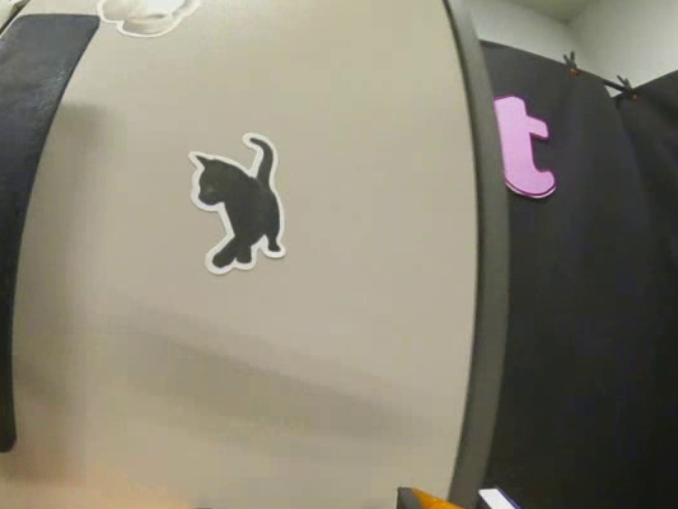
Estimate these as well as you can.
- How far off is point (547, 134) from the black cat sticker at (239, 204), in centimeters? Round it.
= 84
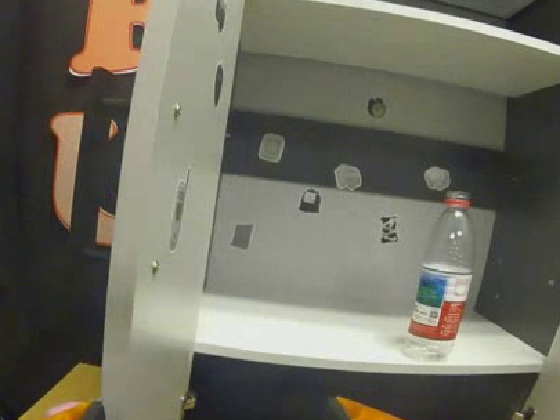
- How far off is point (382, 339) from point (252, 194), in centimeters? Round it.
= 34
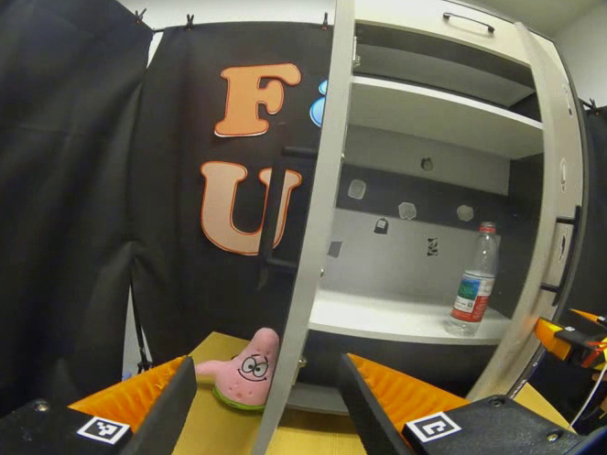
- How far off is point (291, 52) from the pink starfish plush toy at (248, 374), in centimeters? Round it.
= 113
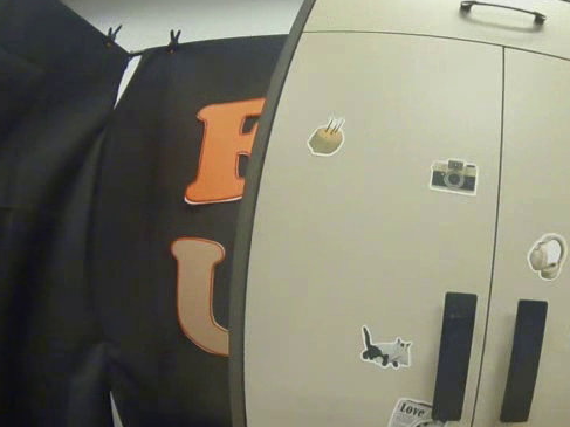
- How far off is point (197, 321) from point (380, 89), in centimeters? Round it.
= 79
